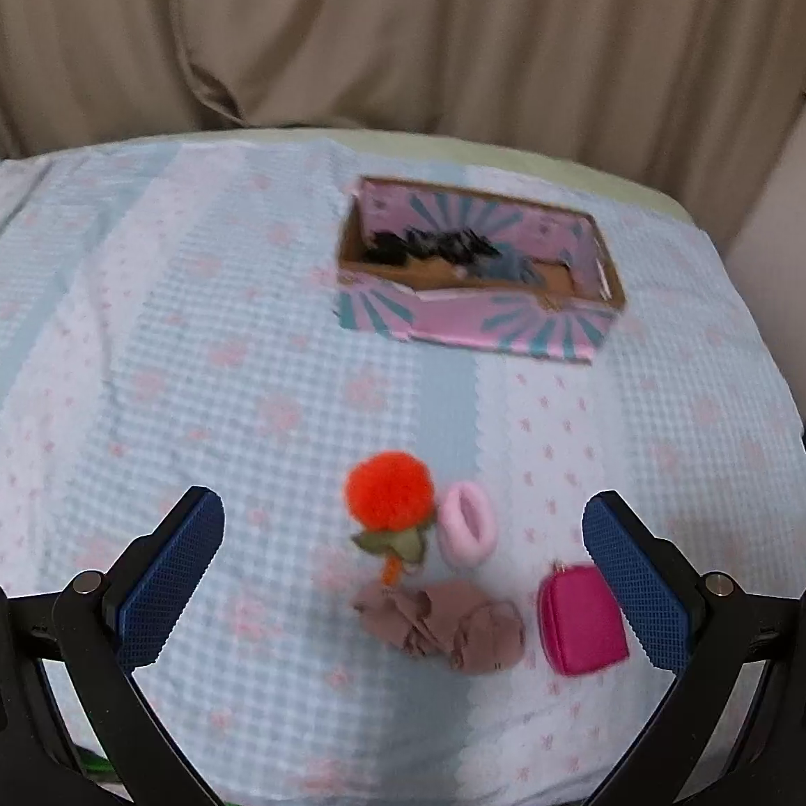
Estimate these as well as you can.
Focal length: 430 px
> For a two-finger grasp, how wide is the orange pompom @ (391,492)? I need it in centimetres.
7.6 centimetres wide.
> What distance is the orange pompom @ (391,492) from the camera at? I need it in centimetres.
Maybe 35.6 centimetres.
